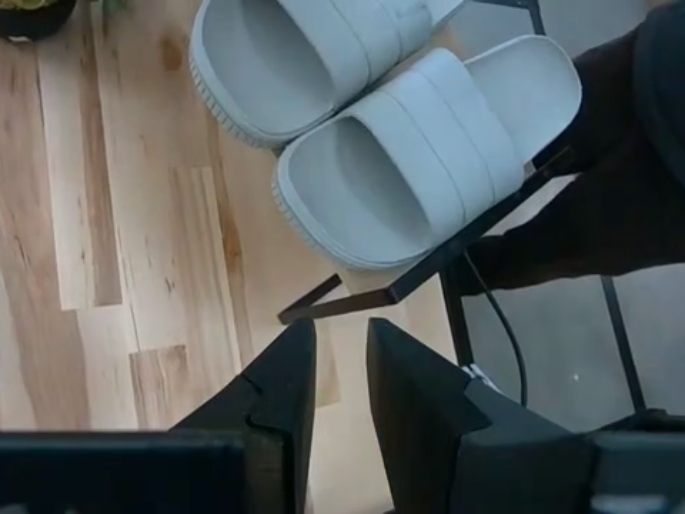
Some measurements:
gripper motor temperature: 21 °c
Query: What distance is the grey slides at (x=427, y=157) from the camera at? Answer in inches.
Result: Around 10.1 inches.
Query: distance from the point at (x=647, y=359) to the grey slides at (x=427, y=157)? Answer in inches.
Result: Around 83.5 inches.
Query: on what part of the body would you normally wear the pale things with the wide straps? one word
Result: feet
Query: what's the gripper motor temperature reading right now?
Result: 21 °c
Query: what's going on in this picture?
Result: a dark two-fingered gripper is pointed at a pair of pale slide sandals sitting on a thin black metal frame, with a wood-look surface beside it.
Query: So how far away from us is the point at (x=647, y=359) in this picture? Answer in inches.
Result: Around 76.9 inches.
Query: Can you tell me whether the point at (x=661, y=140) or the point at (x=42, y=253) is closer to the camera?
Result: The point at (x=42, y=253).
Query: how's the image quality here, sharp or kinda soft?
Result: a bit soft and grainy
